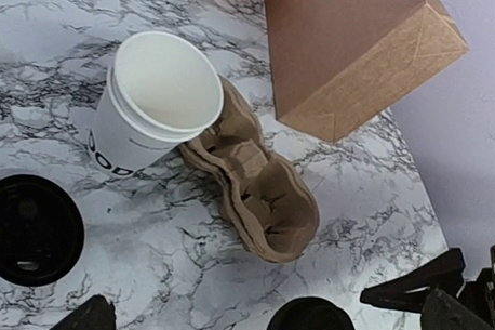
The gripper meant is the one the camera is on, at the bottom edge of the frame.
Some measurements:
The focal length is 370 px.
Check whether the lidless white cup located at (x=162, y=96) sits less than 0.6 m away from the jaw tips. True or false?
true
What lateral offset do the fingertips have to make up to be aligned with the black lid located at (x=27, y=223)?
0.193 m to the left
Looking down the gripper's axis, how far ahead of the tips is the black lid located at (x=27, y=223)?
approx. 0.129 m
